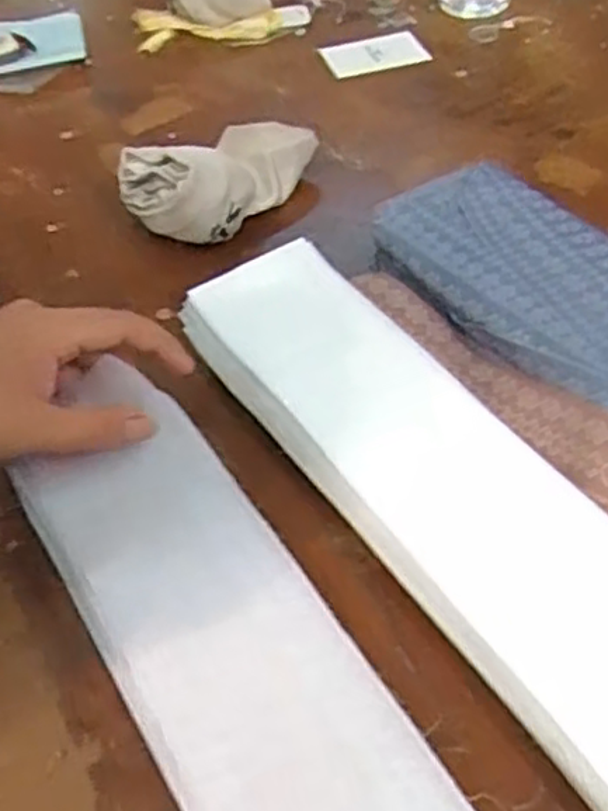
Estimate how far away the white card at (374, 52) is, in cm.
80.3
